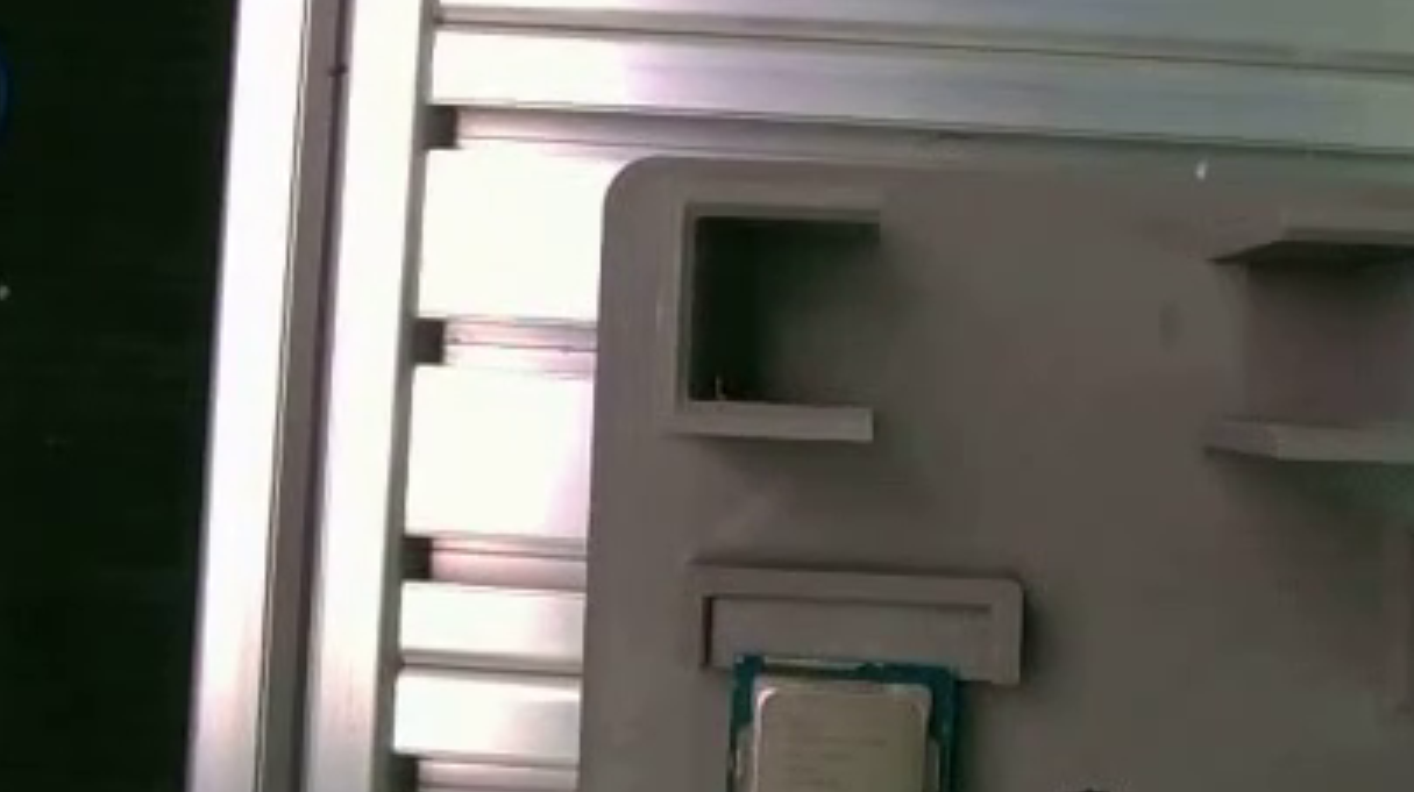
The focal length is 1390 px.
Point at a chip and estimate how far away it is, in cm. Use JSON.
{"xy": [843, 751], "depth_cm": 23.0}
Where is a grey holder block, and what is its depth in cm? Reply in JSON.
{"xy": [755, 612], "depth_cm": 23.6}
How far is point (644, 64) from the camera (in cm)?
25.6
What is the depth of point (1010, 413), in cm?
24.5
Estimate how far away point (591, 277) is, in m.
0.254
